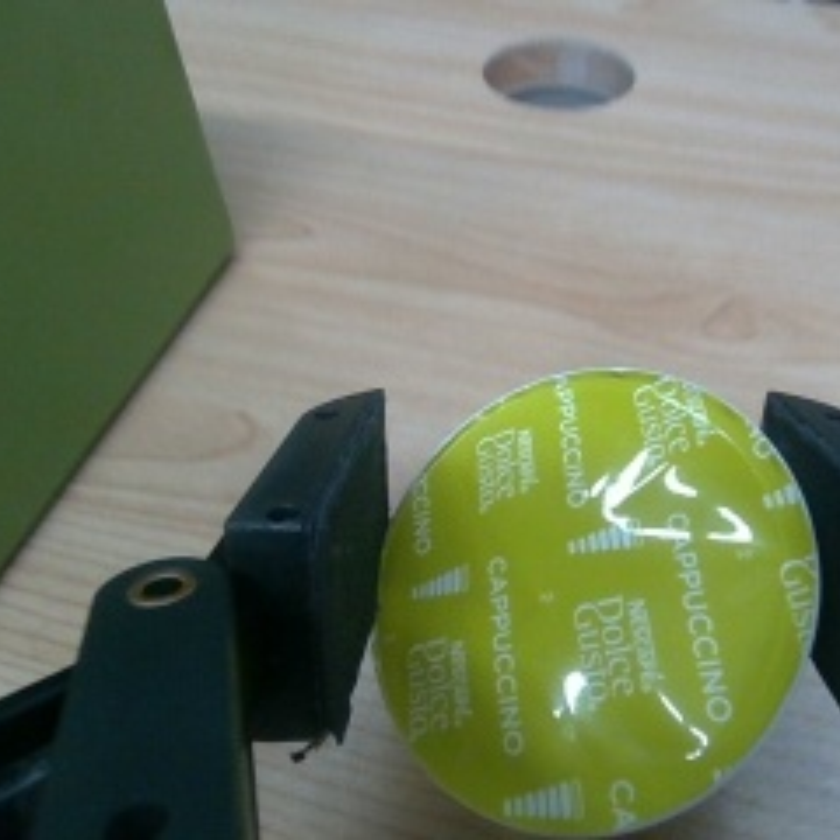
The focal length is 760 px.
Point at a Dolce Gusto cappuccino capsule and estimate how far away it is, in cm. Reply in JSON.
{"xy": [596, 586], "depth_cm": 7.5}
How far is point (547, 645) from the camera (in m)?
0.073
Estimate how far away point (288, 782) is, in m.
0.109
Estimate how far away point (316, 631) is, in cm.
6.9
